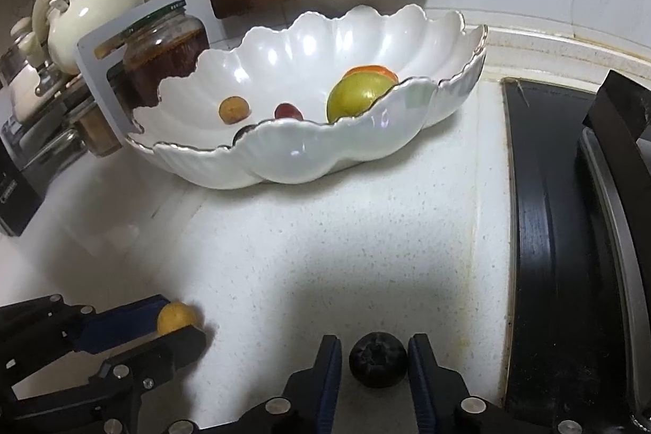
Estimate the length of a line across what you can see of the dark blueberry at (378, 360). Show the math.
True size ≈ 2.2 cm
Edge pixels: (378, 331), (378, 388)
Apparent size = 388 − 331 = 57 px
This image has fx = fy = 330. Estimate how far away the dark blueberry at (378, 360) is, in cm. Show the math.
Distance = focal length × true size / apparent size = 330 × 2.2 / 57 = 12.7 cm
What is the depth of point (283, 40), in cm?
29.5
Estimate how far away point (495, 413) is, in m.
0.073
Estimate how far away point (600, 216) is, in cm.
15.2
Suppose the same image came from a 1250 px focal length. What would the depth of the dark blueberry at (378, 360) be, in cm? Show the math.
Distance = focal length × true size / apparent size = 1250 × 2.2 / 57 = 48.2 cm
